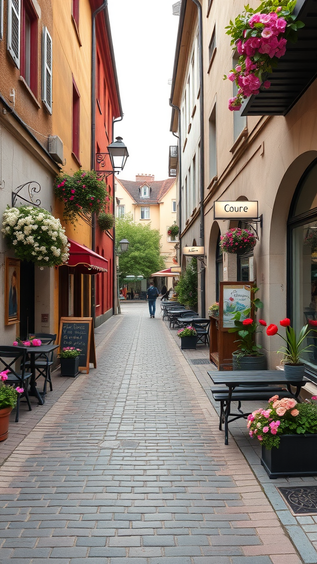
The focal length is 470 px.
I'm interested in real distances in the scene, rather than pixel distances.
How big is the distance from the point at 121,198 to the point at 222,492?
53.2 meters

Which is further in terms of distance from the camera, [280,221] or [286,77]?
[280,221]

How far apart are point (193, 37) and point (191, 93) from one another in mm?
2117

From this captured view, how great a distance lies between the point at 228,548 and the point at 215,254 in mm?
12291

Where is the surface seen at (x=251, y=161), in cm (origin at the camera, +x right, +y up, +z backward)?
(173, 224, -884)

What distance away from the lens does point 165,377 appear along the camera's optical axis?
934 centimetres

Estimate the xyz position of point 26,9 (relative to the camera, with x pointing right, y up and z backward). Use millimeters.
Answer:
(-2404, 4952, -8609)

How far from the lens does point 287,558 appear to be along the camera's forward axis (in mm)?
3166

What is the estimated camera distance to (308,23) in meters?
4.25

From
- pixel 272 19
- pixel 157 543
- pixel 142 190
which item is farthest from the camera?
pixel 142 190

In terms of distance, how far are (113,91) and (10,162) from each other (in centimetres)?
1937

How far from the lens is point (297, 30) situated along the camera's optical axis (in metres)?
4.30

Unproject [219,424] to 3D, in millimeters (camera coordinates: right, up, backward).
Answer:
(795, -1859, -6195)

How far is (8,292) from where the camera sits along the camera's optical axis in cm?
712

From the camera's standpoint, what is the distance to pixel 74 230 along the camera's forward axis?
13031 mm

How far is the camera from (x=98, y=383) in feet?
29.0

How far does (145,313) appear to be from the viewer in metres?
30.2

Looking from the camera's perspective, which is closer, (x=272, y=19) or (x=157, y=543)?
(x=157, y=543)

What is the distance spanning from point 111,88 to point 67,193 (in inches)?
633

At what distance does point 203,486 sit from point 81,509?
1.14 m

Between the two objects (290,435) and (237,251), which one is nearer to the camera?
(290,435)

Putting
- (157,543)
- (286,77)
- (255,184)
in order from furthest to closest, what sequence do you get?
(255,184)
(286,77)
(157,543)

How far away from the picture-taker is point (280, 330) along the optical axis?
7539 mm
